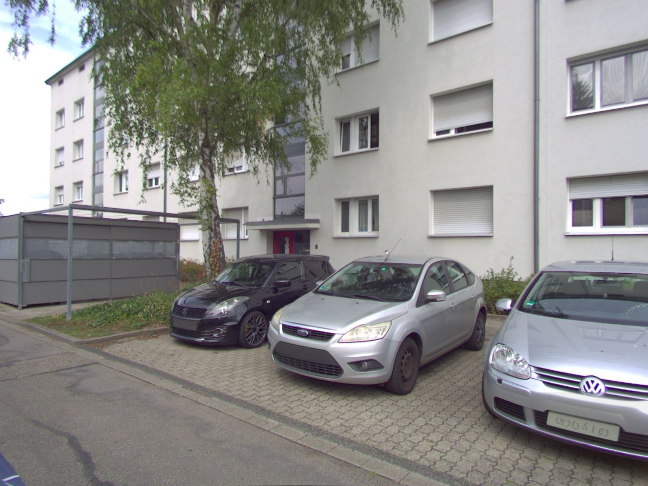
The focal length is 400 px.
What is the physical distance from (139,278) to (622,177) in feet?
41.9

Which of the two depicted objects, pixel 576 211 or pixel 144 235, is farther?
pixel 144 235

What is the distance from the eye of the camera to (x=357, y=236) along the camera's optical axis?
13.7m

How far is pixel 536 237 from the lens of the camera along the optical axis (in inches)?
408

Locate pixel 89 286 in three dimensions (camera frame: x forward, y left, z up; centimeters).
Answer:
(1071, 643, -117)

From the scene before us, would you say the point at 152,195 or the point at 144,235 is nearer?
the point at 144,235

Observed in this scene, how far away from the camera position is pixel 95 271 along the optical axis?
35.5 ft

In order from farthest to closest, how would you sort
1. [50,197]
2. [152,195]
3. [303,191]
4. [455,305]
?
[50,197], [152,195], [303,191], [455,305]

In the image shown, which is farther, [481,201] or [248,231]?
[248,231]

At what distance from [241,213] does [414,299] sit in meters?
13.3

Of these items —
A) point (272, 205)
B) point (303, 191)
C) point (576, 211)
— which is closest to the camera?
point (576, 211)

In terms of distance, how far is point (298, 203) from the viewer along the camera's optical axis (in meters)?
17.6

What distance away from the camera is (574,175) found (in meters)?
9.95

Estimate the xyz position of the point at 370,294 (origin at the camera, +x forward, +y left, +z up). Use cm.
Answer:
(507, -57, -62)

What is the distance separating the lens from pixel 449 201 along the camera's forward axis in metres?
11.9

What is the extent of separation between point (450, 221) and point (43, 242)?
36.0 feet

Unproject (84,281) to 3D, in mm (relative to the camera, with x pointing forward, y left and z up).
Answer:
(10573, 6517, -1018)

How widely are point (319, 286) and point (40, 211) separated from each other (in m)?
6.71

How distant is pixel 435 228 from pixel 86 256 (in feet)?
32.5

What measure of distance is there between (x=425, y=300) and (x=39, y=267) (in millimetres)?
9650

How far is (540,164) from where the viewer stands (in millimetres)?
10222

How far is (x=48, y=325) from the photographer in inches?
291

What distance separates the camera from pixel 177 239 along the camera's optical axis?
12916 mm
